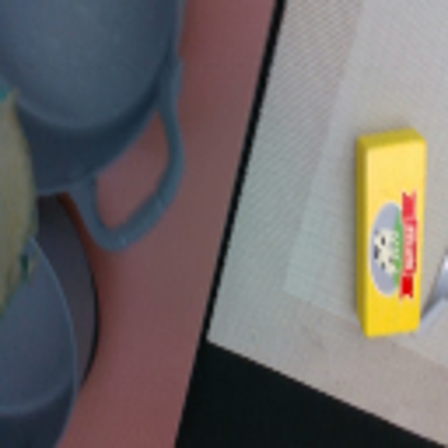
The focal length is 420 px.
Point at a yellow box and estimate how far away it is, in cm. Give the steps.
Position in the image: (390, 166)
Endpoints: (358, 232), (421, 232)
Size in the image = 421 - 358 = 63 px
Physical size ≈ 4.2 cm
Depth = focal length × physical size / size in the image = 420 × 4.2 / 63 = 28.0 cm
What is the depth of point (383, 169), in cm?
27.3
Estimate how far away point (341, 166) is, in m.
0.290
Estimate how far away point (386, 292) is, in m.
0.293
